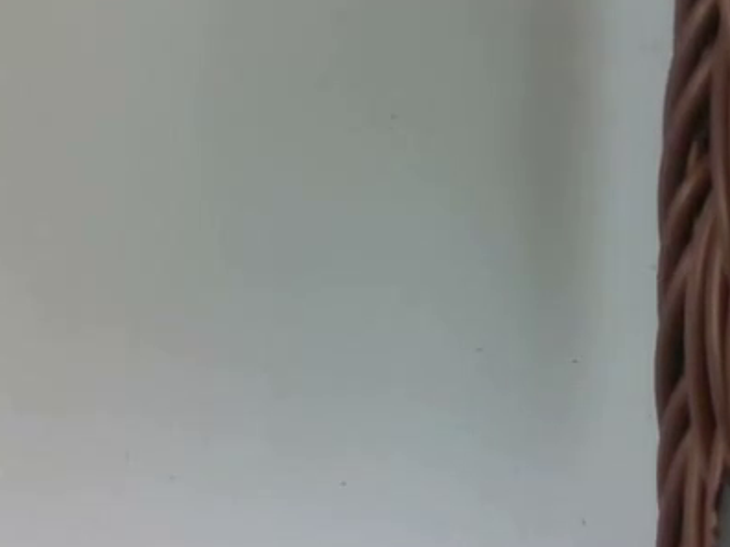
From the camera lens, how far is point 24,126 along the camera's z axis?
27.5cm

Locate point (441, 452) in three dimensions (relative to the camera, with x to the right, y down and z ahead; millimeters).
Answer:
(23, 53, 337)

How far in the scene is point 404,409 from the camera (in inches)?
12.99

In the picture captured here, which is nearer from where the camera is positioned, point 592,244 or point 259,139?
point 259,139

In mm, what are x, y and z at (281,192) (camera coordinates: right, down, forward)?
(-23, -22, 305)

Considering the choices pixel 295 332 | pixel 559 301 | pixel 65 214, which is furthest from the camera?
pixel 559 301

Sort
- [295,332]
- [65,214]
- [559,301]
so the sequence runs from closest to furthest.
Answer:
[65,214] < [295,332] < [559,301]

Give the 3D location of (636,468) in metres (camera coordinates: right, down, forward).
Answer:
(0.089, 0.064, 0.369)

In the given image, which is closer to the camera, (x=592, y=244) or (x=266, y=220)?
(x=266, y=220)

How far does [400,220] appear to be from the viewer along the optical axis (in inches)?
12.66

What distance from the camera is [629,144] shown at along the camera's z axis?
353mm

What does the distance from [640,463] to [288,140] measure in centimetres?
16.1

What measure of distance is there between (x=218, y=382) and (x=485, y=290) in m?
0.085

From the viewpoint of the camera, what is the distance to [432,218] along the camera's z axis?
32.6 centimetres

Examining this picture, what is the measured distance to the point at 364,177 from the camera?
0.315 m

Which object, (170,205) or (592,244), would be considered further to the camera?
(592,244)

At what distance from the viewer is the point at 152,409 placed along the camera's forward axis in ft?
0.977

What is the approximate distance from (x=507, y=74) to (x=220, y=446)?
135 mm

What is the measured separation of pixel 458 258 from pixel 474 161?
0.029 m

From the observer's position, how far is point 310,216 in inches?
12.19

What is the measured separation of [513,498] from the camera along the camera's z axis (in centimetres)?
35.0

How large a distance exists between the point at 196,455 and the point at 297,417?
0.030 metres
